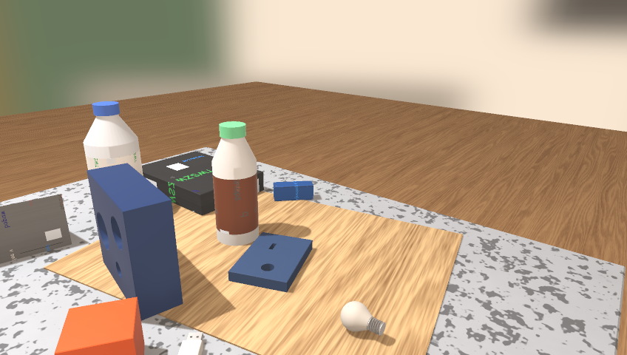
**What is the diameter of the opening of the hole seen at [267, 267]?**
0.014 metres

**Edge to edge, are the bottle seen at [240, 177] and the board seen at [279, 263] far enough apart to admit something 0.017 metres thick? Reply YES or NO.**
NO

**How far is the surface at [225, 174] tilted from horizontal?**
90 deg

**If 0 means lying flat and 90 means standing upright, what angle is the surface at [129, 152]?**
89 deg

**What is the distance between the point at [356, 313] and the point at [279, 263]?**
0.118 metres

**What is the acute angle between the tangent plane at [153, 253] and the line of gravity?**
0 deg

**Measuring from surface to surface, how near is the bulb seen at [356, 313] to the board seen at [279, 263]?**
0.068 metres

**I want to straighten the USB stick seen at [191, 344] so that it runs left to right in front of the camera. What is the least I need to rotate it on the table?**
87 deg

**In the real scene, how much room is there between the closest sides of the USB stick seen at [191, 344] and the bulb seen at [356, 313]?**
0.118 metres

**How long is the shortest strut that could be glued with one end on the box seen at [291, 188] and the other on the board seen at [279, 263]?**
0.119 metres

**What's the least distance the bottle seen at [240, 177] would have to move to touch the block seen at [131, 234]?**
0.083 metres

